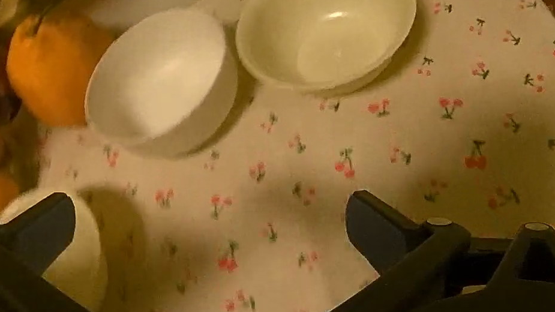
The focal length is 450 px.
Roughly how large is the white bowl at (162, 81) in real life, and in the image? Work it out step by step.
Actual size ≈ 10.6 cm
Edges: (126, 148), (211, 14)
Size in pixels = √((211 - 126)² + (148 - 14)²) = 159 px
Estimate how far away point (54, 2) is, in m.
0.402
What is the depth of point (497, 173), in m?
0.199
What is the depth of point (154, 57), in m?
0.341
